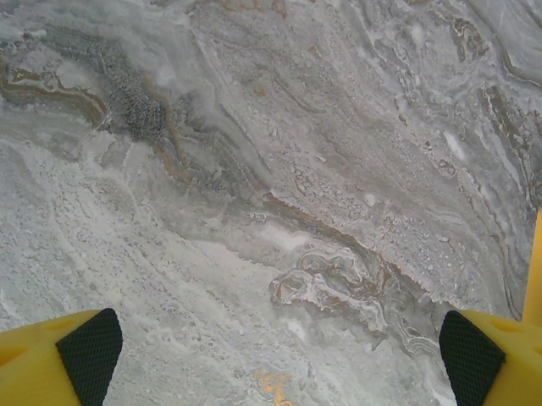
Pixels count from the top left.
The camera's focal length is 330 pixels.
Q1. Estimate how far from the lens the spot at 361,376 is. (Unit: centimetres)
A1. 24.8

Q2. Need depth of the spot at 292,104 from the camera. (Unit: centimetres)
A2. 25.2

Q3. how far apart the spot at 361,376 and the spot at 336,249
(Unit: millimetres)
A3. 97

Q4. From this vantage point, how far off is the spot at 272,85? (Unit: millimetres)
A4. 248

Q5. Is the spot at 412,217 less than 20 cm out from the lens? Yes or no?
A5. No

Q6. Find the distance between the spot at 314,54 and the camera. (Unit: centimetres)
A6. 26.5

